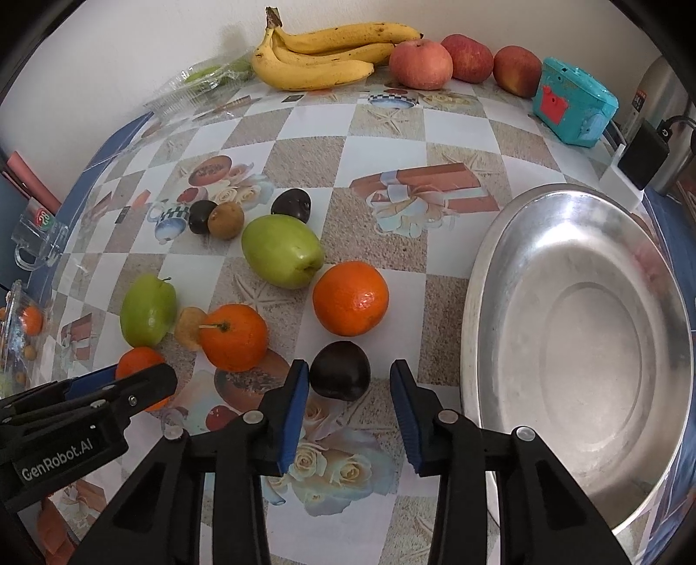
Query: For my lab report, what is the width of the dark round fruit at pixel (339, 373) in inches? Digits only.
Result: 1.1
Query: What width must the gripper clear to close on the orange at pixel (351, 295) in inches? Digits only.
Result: 1.4
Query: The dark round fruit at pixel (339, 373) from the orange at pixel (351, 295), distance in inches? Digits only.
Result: 1.4
